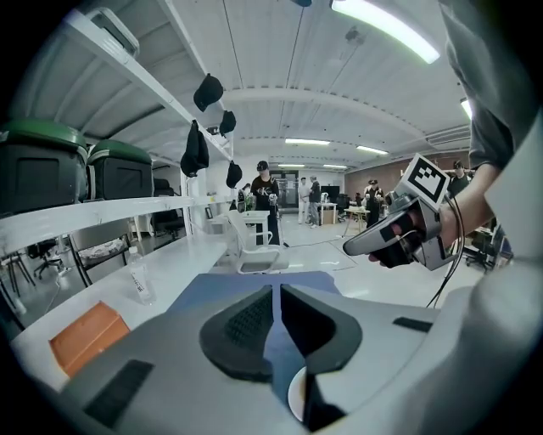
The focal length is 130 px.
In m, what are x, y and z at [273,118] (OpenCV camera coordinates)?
(-0.009, -2.351, 2.504)

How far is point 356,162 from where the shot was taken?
468.5 cm

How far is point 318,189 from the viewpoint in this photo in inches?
147.42

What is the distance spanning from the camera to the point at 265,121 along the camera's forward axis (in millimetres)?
2647

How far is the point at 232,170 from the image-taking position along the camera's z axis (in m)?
1.23

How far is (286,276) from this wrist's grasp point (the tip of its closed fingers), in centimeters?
49.2

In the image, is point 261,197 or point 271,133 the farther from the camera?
point 271,133

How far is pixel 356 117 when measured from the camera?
2.10 m

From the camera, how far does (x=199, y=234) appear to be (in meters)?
1.41

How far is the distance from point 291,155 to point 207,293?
5.14 meters

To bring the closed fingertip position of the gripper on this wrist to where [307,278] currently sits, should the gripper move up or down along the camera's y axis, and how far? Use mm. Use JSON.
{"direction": "down", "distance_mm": 209}

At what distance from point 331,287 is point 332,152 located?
5105mm

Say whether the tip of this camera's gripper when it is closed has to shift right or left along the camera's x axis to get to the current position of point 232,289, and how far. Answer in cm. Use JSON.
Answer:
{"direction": "left", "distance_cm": 17.6}

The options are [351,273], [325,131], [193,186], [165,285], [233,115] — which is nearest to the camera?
[165,285]

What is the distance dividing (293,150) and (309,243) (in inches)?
135.07

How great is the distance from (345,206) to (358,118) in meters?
2.97

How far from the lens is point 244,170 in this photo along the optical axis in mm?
4491

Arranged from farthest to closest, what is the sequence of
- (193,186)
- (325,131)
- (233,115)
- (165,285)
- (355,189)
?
(355,189)
(325,131)
(193,186)
(233,115)
(165,285)

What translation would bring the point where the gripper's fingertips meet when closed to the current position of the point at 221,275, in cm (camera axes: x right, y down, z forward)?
(-25.8, 21.6, 45.0)

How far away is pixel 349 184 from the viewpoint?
16.526ft

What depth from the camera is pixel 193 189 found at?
1376mm

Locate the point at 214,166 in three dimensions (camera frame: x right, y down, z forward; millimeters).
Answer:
(-2204, -1983, 4252)

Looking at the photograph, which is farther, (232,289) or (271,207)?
(271,207)

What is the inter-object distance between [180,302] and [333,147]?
5120 mm

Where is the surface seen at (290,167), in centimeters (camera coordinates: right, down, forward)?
(64.3, -201.9, 471.8)

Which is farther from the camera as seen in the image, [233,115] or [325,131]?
[325,131]

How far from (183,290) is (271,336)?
1.341ft
